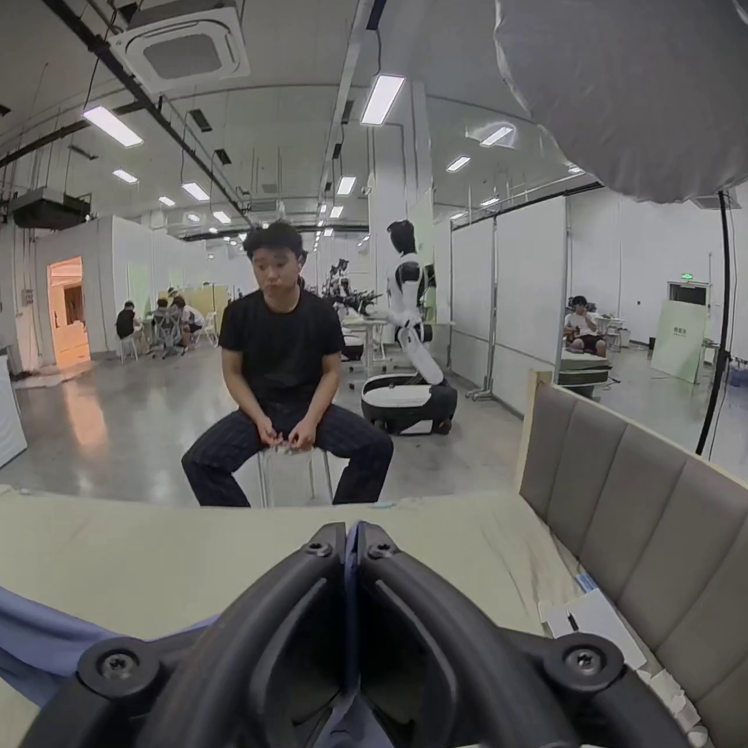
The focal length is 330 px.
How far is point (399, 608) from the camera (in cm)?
6.5
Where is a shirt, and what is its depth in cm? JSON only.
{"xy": [284, 348], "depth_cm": 123.9}
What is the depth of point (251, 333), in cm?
121.5
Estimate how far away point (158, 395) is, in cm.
356.5
